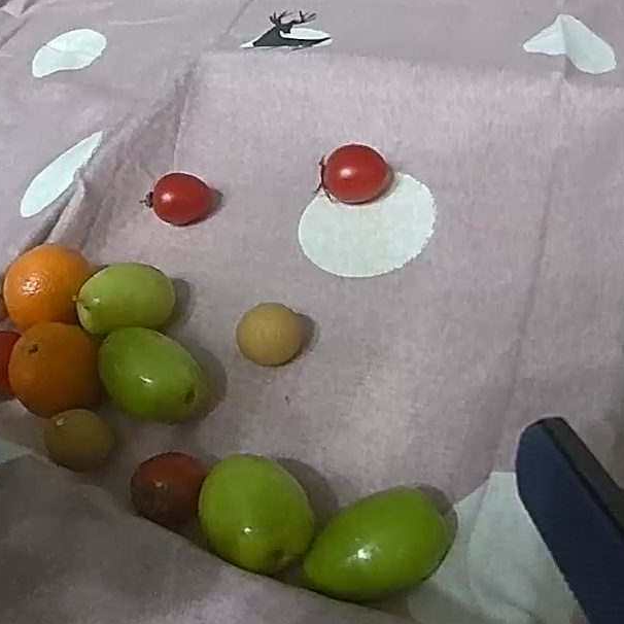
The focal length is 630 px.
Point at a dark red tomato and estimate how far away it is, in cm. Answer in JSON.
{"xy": [356, 172], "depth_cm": 30.7}
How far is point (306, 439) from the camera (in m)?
0.236
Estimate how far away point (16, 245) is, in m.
0.313
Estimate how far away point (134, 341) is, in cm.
25.1
